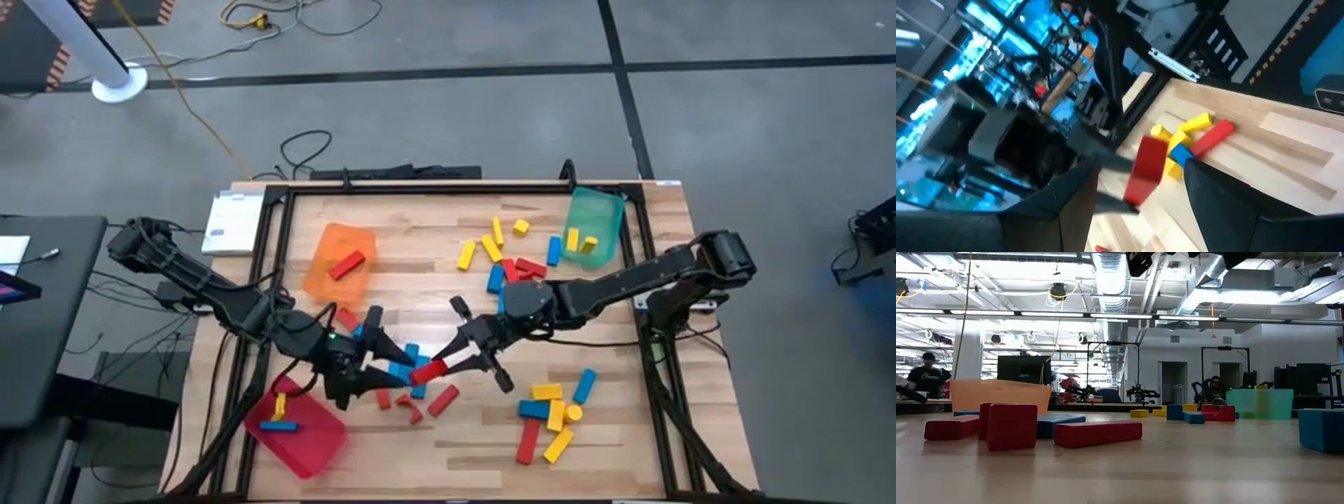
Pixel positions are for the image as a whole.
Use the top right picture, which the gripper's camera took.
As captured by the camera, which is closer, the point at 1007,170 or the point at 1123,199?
the point at 1123,199

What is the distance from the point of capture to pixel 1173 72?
25.55 inches

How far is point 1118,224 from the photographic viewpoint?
1.673 feet

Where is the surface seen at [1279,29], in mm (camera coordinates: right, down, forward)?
(1082, -679, 1536)

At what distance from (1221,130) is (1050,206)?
41.5 cm

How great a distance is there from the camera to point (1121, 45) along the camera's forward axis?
0.586m

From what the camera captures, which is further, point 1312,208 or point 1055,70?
point 1055,70

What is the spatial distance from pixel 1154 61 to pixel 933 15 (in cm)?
385.5

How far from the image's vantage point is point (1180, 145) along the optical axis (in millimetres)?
454

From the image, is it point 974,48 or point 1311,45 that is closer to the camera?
point 1311,45

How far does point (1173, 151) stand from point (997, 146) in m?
0.347

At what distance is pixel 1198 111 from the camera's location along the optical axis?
0.514 metres

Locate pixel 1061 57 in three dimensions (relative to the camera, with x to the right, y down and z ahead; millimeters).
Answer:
(-549, -644, 2047)

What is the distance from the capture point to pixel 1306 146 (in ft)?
1.033

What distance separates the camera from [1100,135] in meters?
0.227

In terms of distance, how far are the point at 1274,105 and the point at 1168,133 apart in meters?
0.201

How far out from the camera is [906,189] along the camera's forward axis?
3.794 metres
